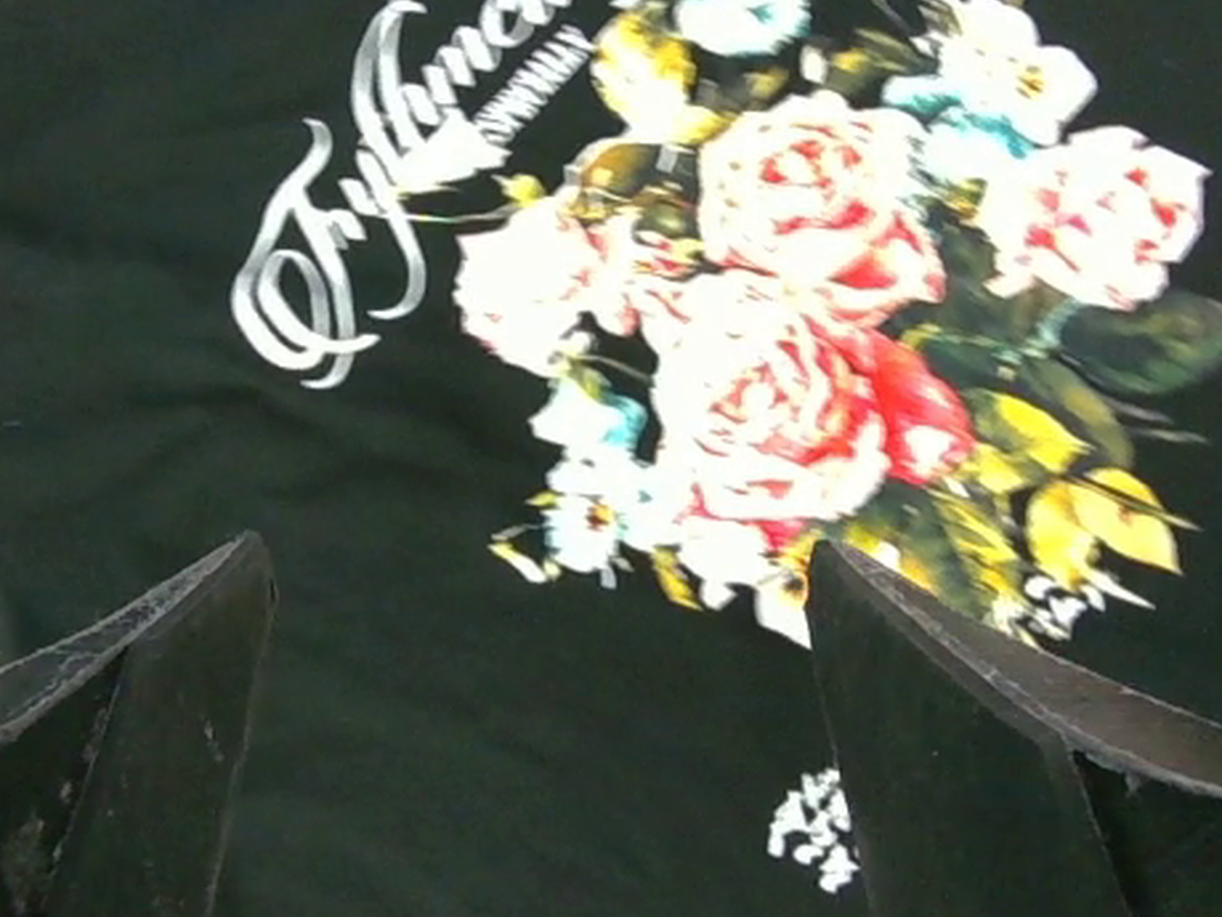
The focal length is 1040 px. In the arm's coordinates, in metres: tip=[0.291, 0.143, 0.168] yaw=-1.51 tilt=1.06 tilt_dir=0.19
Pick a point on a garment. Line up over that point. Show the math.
Garment: pixel (522, 790)
Spot straight below the gripper: (659, 587)
Offset right in the picture: about -0.041 m
Offset up in the picture: about -0.057 m
Picture right, in the arm's axes = (cos(yaw), sin(yaw)) = (cos(-1.51), sin(-1.51)) = (0.061, -0.998)
Picture up, in the arm's axes = (-sin(yaw), cos(yaw)) = (0.998, 0.061)
Move = offset right * picture right + offset up * picture up = -0.041 * (0.061, -0.998) + (-0.057) * (0.998, 0.061) = (-0.059, 0.037) m
Target = tip + move = (0.291, 0.143) + (-0.059, 0.037) = (0.232, 0.180) m
Distance to move = sqrt((-0.059)^2 + 0.037^2) = 0.070 m
Lined up before moving (within 0.02 m)? 0.070 >= 0.02, so no
